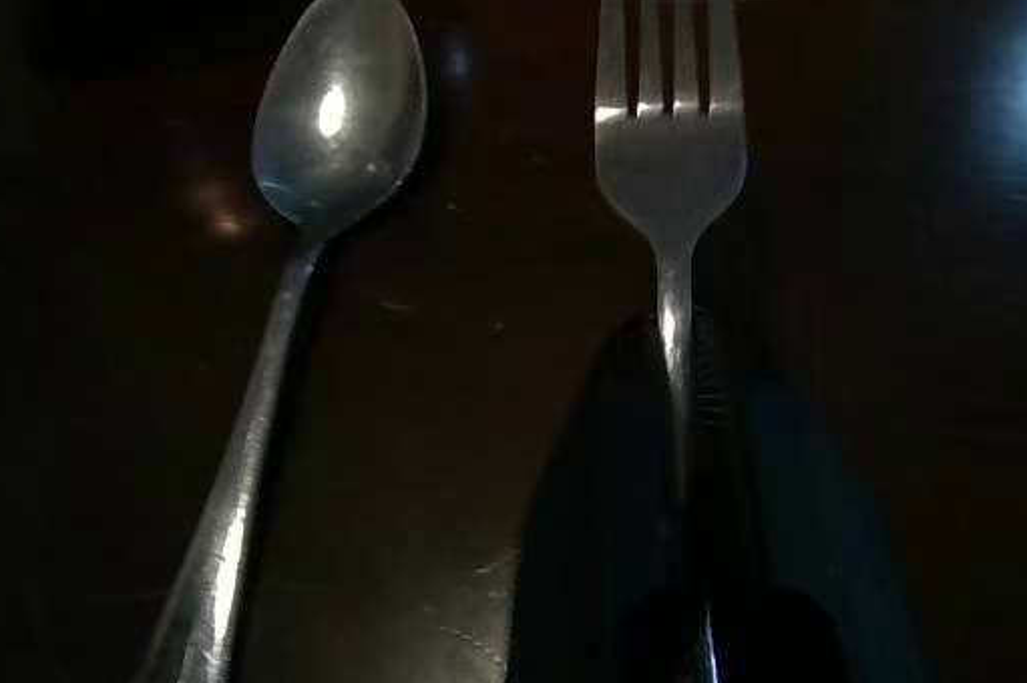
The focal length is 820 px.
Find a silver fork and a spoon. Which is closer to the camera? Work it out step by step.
Silver fork: at (668, 159), depth ≈ 12.0 cm
Spoon: at (346, 101), depth ≈ 16.0 cm
Depths: 12.0 < 16.0
Closer: silver fork
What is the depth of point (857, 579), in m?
0.069
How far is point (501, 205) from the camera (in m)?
0.153
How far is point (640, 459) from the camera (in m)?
0.080
